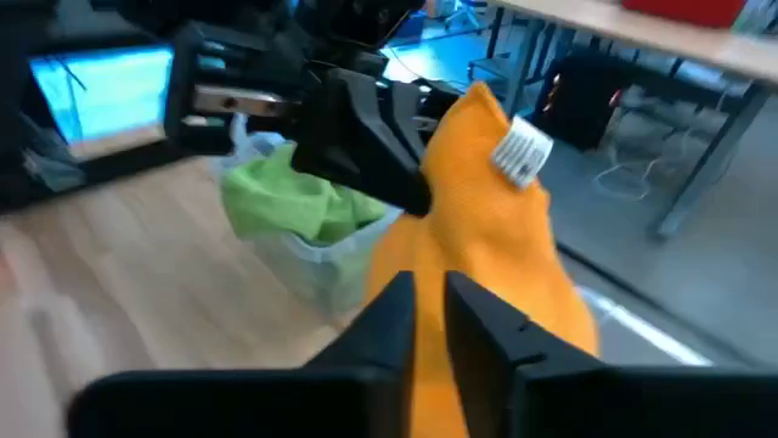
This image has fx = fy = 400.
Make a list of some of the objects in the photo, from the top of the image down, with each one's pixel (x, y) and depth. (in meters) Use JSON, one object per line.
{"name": "wooden desk", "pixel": [754, 57], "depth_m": 1.794}
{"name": "wooden desk", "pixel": [148, 270], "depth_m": 0.539}
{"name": "clear plastic bin", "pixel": [332, 278], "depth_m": 0.456}

